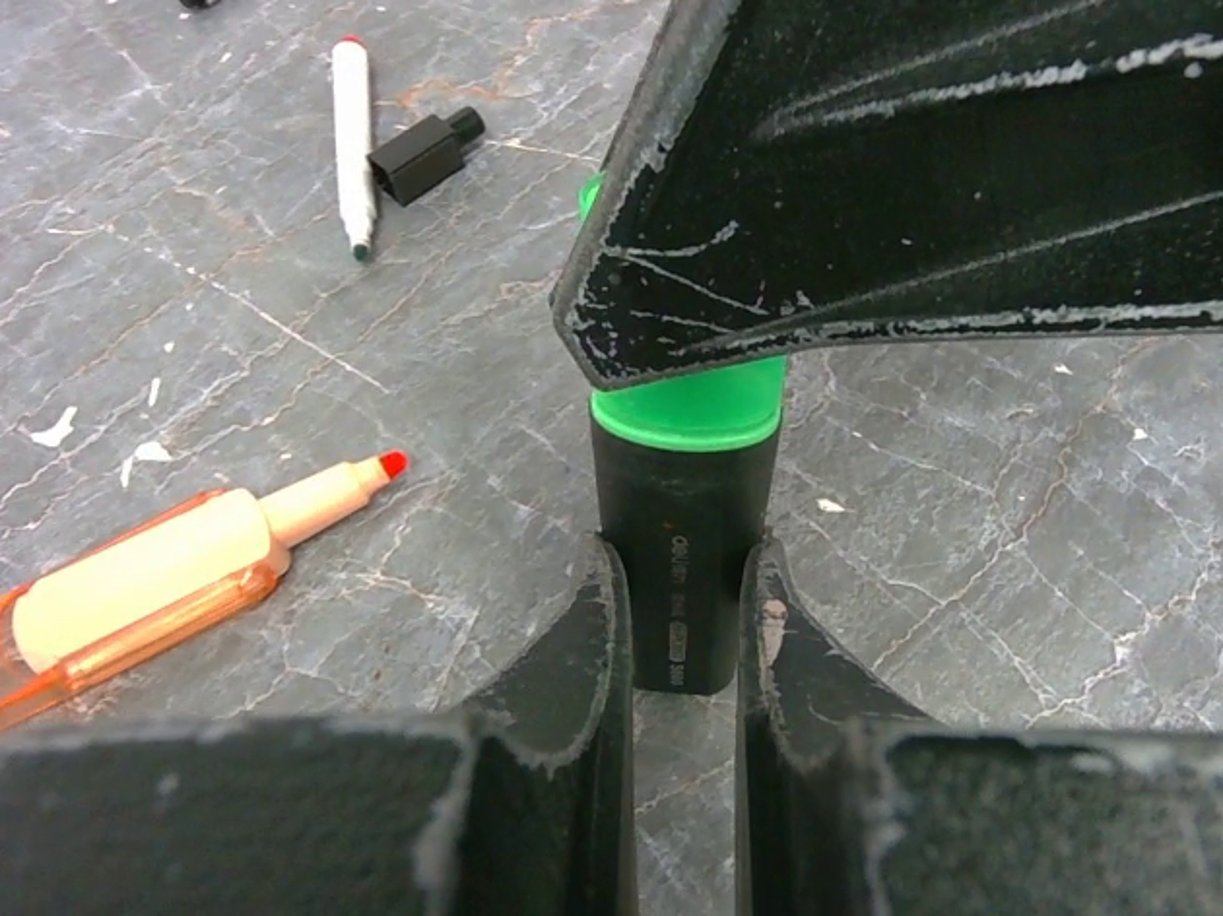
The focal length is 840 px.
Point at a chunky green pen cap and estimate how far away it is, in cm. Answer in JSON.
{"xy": [701, 412], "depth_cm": 11.4}
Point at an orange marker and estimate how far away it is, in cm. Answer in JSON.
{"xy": [129, 600], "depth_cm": 16.5}
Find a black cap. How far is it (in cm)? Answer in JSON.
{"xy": [416, 160], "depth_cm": 22.7}
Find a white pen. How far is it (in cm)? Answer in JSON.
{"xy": [352, 96], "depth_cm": 24.2}
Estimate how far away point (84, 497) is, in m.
0.19
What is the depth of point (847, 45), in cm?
6.8
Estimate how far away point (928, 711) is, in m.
0.17
